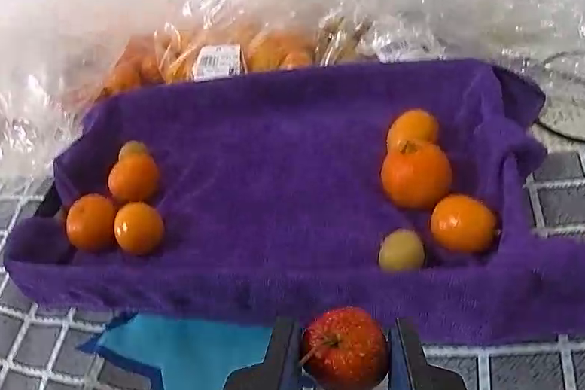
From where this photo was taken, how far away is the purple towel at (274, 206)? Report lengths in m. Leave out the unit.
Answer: 0.303
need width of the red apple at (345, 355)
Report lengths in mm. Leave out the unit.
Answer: 21
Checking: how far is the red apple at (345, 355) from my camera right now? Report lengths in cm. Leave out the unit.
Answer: 10.8
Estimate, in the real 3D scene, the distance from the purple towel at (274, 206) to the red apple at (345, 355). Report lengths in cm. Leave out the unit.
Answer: 20.4
